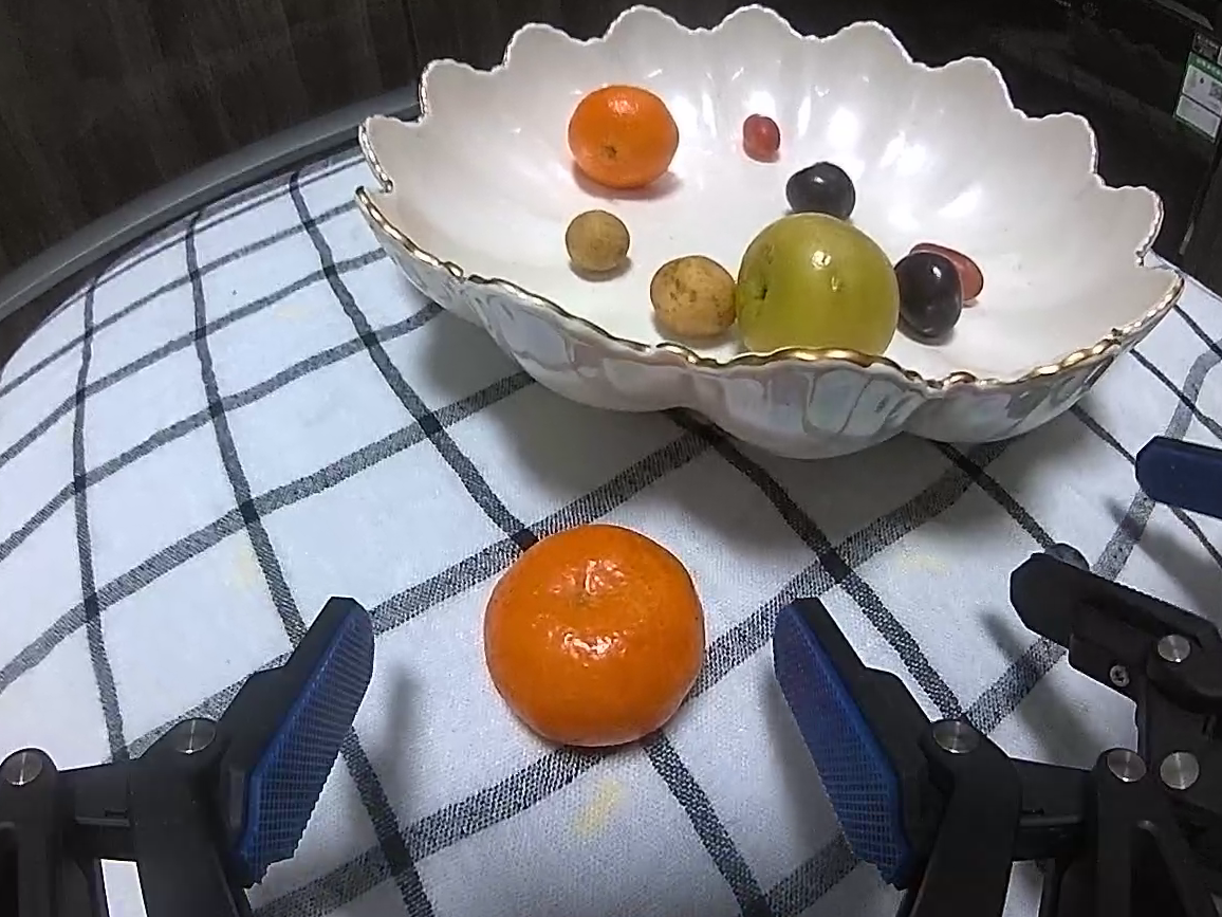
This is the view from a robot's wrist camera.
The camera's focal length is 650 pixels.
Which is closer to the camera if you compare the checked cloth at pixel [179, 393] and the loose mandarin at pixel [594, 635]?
loose mandarin
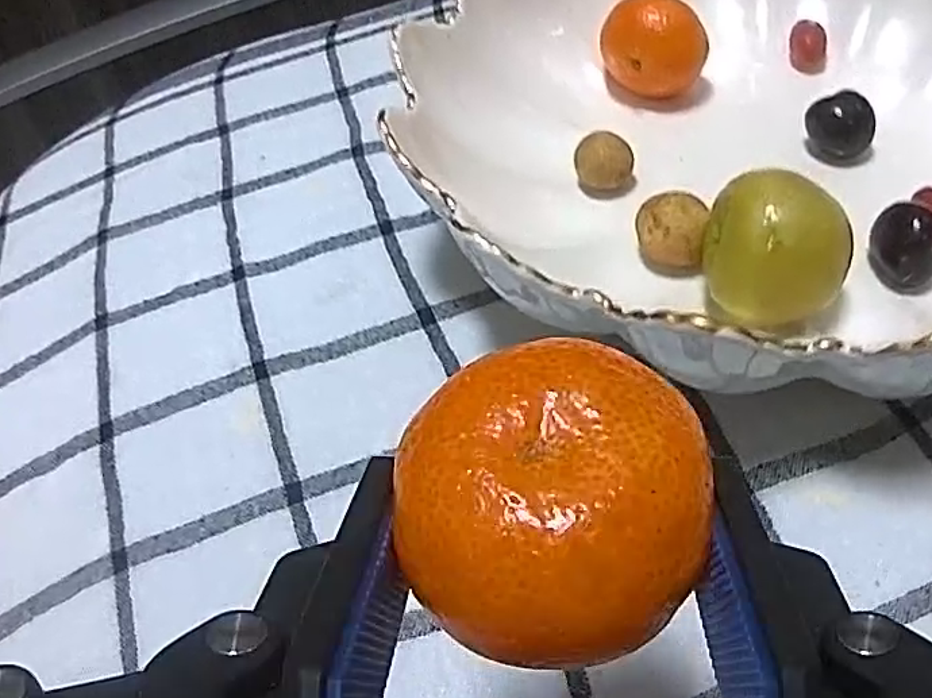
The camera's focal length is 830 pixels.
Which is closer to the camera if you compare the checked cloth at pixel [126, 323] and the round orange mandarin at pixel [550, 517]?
round orange mandarin
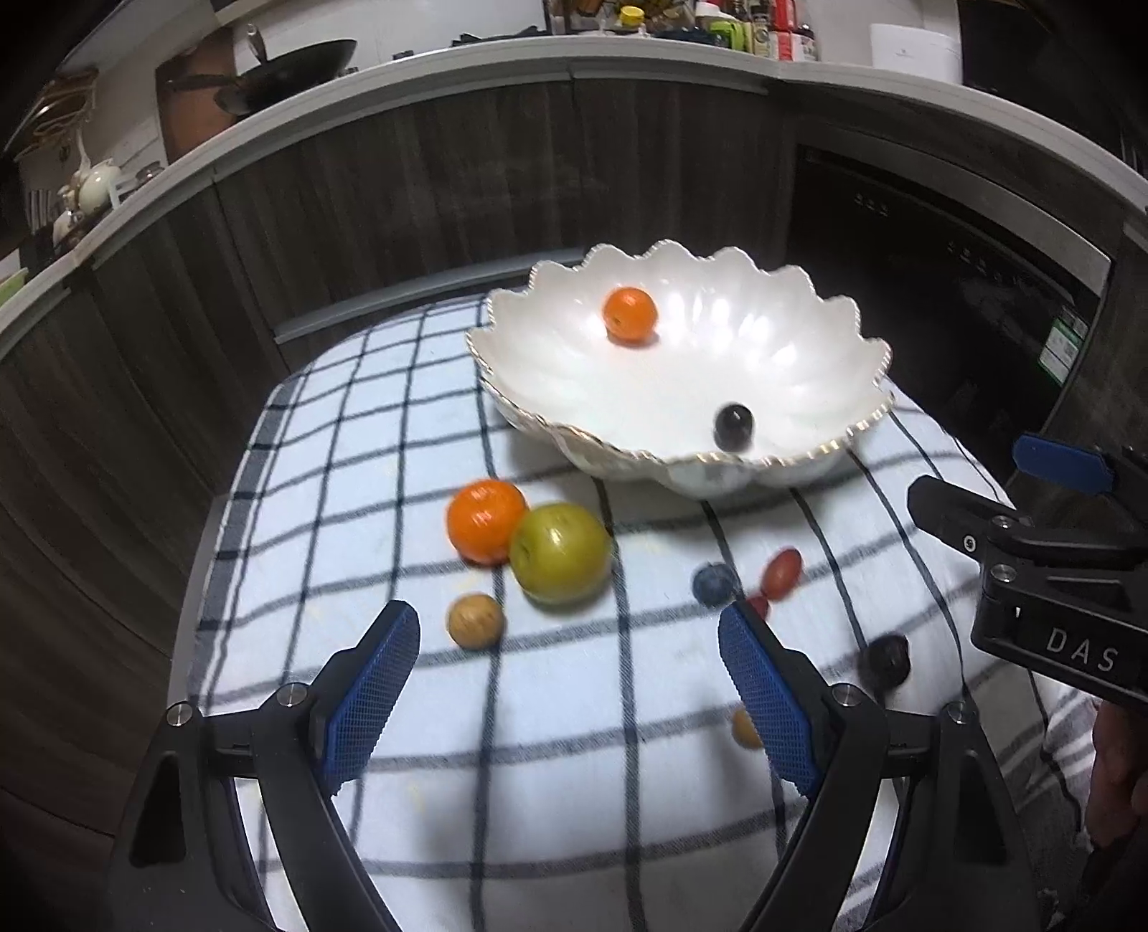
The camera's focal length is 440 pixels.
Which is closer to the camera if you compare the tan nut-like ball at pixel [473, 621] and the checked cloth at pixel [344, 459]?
tan nut-like ball
